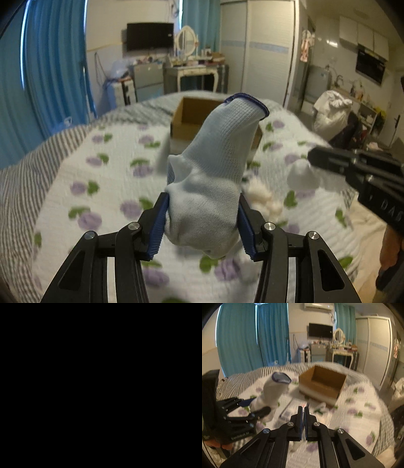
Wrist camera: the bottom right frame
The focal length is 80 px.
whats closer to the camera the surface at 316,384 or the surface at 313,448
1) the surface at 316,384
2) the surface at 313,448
2) the surface at 313,448
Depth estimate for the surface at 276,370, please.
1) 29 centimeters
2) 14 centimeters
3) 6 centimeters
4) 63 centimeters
4) 63 centimeters
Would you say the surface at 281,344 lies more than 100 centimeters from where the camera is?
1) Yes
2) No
1) Yes
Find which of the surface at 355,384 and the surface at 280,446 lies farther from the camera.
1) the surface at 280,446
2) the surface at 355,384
2) the surface at 355,384
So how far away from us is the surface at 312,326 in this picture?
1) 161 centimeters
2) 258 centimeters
1) 161 centimeters
